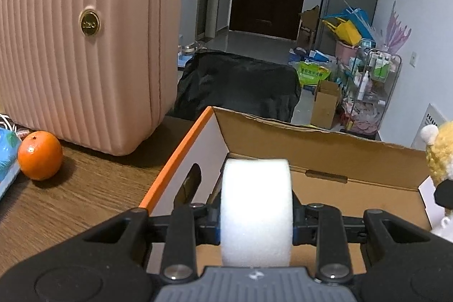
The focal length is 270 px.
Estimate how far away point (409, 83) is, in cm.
147.9
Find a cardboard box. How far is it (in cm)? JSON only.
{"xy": [327, 94], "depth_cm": 192.5}
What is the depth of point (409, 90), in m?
1.471
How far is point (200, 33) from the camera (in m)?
3.535
